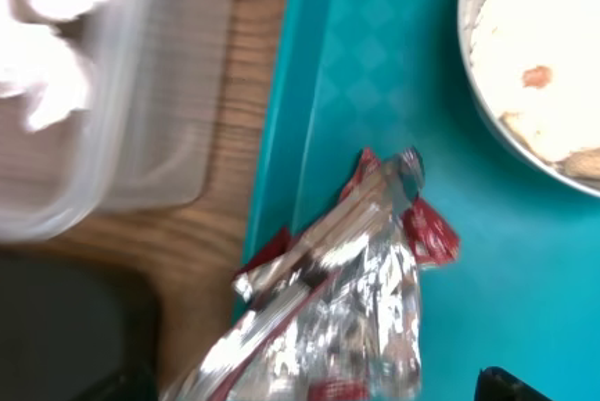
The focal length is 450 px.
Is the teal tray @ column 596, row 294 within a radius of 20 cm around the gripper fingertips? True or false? True
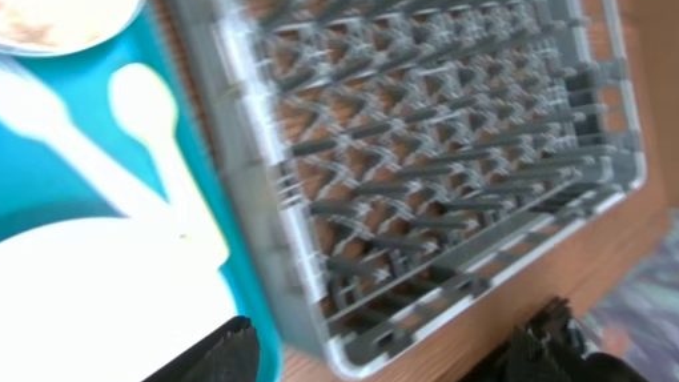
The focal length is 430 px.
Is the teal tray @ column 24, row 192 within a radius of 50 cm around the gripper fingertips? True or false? True
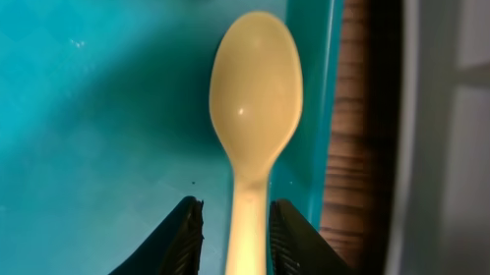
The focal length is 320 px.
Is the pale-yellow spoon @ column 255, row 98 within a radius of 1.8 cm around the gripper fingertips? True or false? False
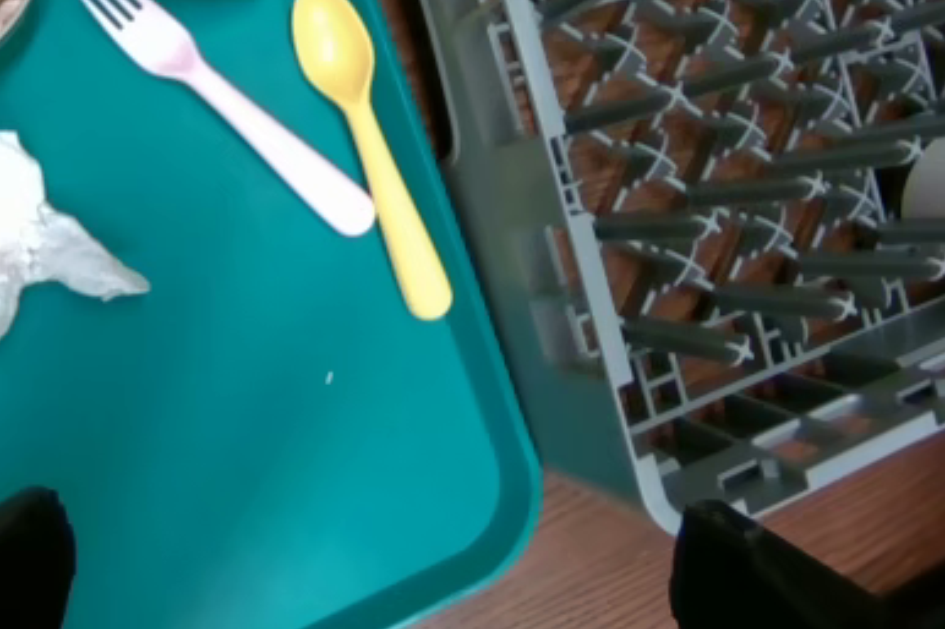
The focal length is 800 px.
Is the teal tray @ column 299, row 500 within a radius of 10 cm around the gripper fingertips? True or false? False
